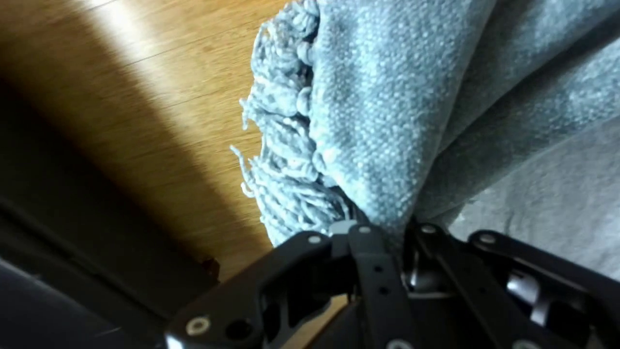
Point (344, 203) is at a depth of 153 mm.
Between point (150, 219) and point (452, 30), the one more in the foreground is point (452, 30).
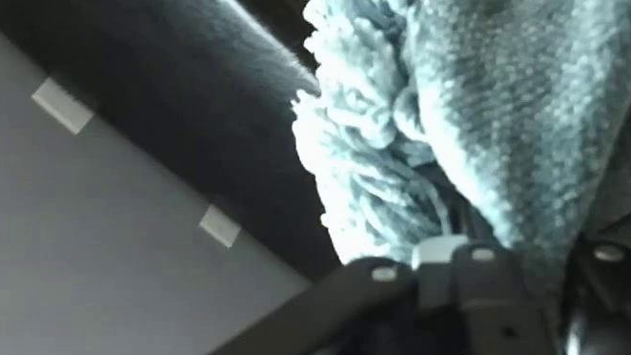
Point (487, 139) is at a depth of 142 mm.
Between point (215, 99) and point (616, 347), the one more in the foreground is point (616, 347).
